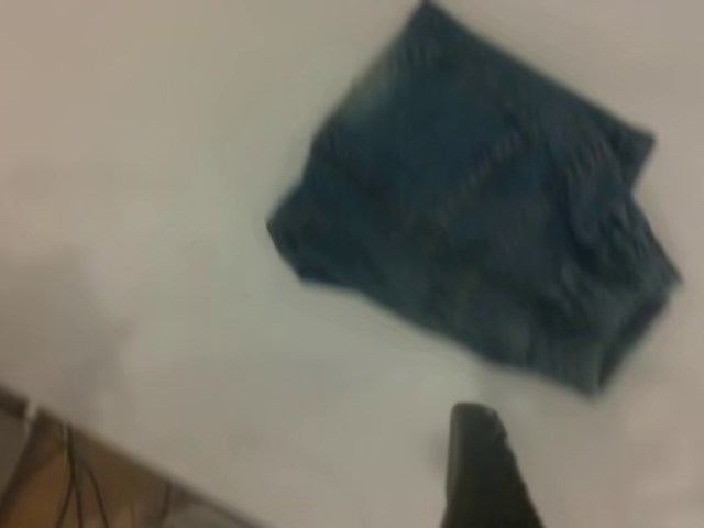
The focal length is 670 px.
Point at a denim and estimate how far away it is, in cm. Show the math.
Location: (463, 197)
Edges: (328, 119), (655, 313)
Apparent size = √((655 − 328)² + (313 − 119)²) = 380 px
Real size ≈ 28.4 cm
Depth = focal length × real size / apparent size = 670 × 28.4 / 380 = 50.1 cm
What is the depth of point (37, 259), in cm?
56.8
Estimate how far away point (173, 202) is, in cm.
55.3
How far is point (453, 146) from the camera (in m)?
0.50
